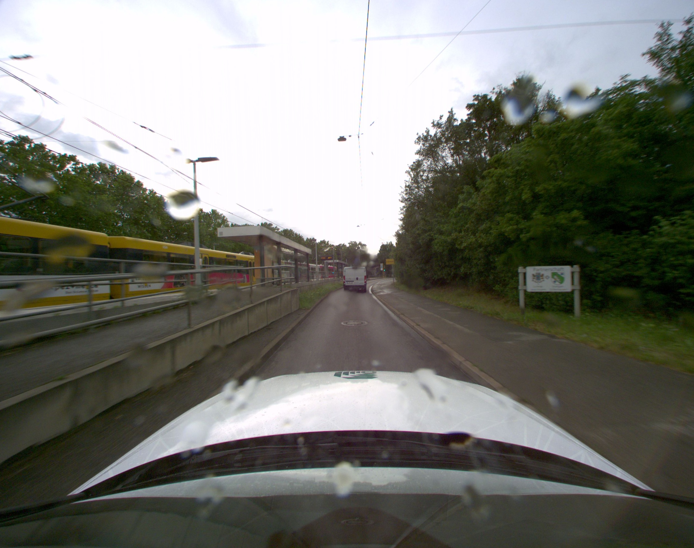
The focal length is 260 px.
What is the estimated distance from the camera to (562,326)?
5592mm

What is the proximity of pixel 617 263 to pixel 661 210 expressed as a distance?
1561 millimetres

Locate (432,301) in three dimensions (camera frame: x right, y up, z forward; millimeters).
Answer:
(3743, -1329, 12105)

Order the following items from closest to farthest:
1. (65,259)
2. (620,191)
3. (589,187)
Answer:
(65,259)
(589,187)
(620,191)

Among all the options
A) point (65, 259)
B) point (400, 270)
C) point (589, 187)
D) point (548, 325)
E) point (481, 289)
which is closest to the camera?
point (65, 259)

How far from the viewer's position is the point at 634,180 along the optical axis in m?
6.93

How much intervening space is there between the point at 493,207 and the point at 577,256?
4.07 m

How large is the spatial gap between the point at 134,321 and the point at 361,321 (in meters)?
5.72

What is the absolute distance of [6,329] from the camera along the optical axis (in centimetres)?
330

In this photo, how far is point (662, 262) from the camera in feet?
19.1

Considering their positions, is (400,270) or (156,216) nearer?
(400,270)

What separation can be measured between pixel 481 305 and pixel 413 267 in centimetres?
1149

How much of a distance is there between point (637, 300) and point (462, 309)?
168 inches

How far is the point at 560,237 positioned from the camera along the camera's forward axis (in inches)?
281

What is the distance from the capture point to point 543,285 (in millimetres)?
6744

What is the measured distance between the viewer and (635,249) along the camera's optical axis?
20.7 feet

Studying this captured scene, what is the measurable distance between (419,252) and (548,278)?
1069cm

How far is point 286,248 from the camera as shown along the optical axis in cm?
1604

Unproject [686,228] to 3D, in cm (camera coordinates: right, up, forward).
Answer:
(687, 90, 534)

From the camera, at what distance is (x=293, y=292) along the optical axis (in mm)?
9916

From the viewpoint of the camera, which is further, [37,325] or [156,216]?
[156,216]

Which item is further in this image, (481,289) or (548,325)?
(481,289)

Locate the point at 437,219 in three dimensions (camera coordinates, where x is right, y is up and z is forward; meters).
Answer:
(4.66, 2.87, 14.16)
